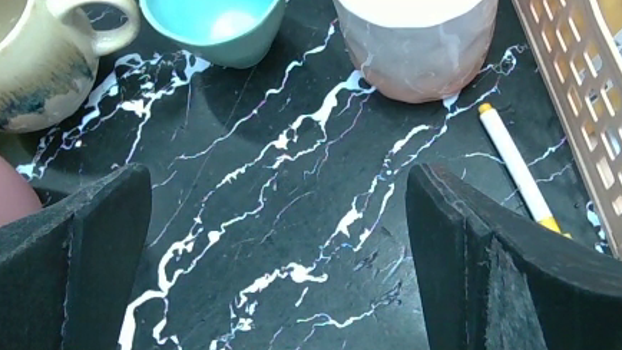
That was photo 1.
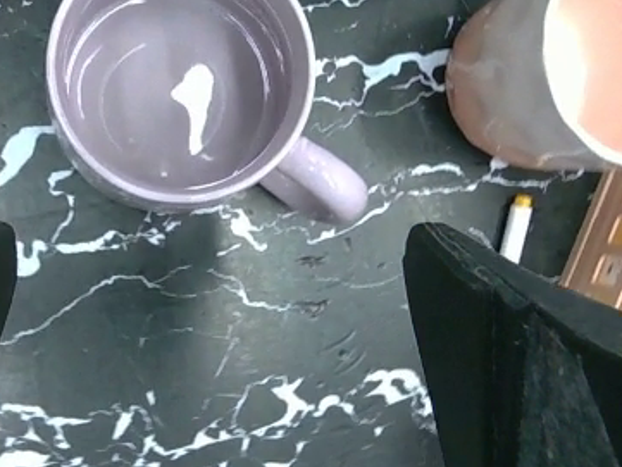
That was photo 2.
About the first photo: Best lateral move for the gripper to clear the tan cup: right.
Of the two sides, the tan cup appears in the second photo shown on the right.
